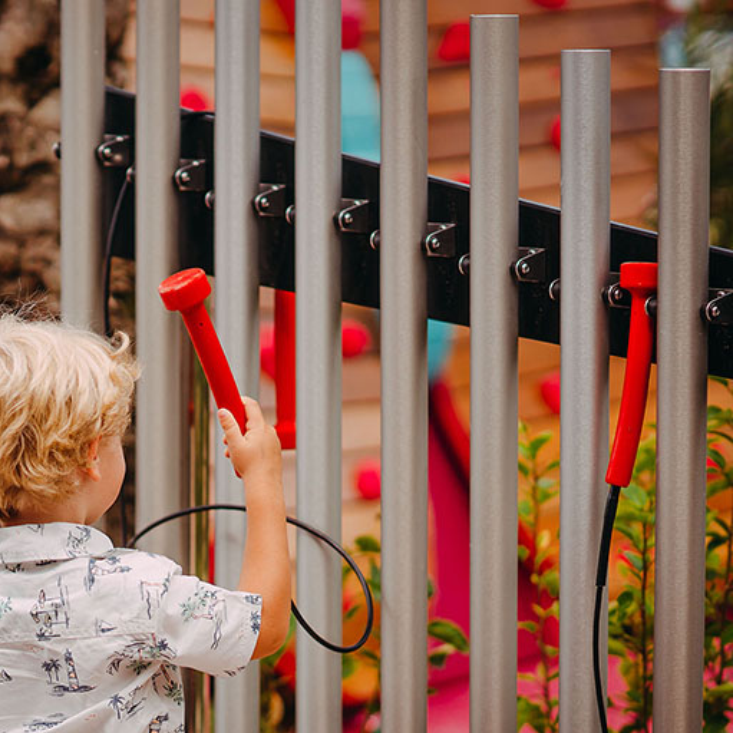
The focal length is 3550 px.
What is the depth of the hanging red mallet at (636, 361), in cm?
379.3
